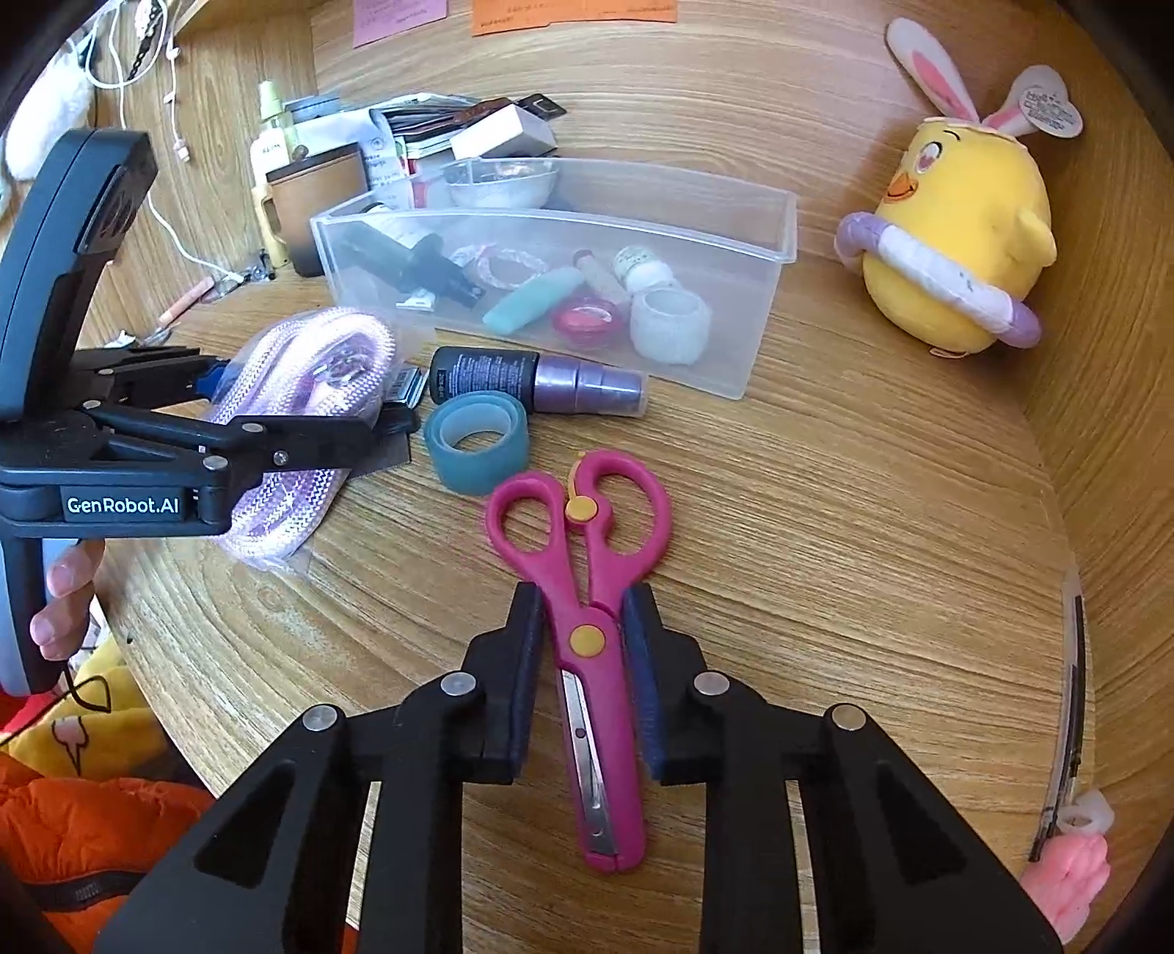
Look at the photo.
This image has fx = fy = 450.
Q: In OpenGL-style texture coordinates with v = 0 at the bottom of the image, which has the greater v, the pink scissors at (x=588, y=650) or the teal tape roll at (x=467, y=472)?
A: the teal tape roll
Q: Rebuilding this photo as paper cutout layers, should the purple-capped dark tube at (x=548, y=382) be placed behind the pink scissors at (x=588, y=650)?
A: yes
